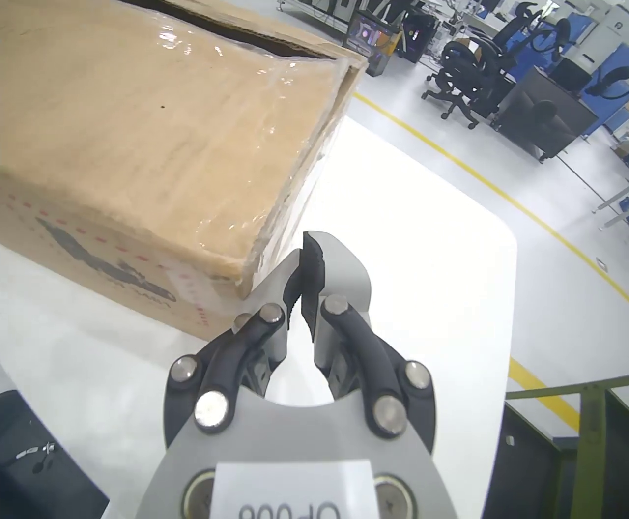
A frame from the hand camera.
Question: How do the white worktop at (x=416, y=221) and the surface at (x=533, y=195) compare, which is closer to the camera?
Answer: The white worktop at (x=416, y=221)

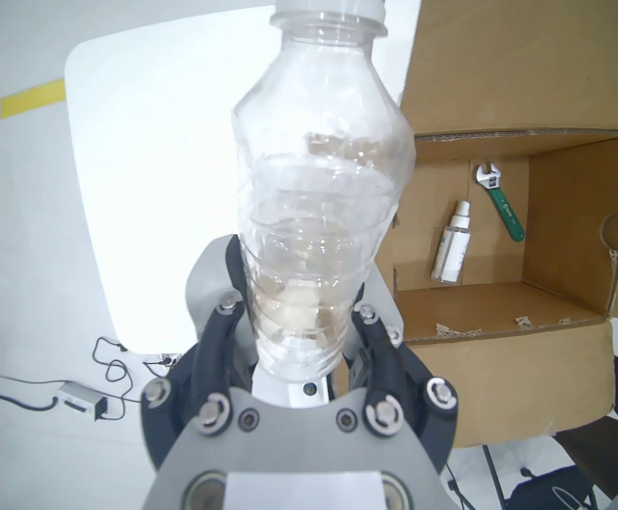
Question: How do the spray bottle at (x=453, y=241) and the surface at (x=135, y=472) compare, which is closer to the camera?
Answer: The spray bottle at (x=453, y=241)

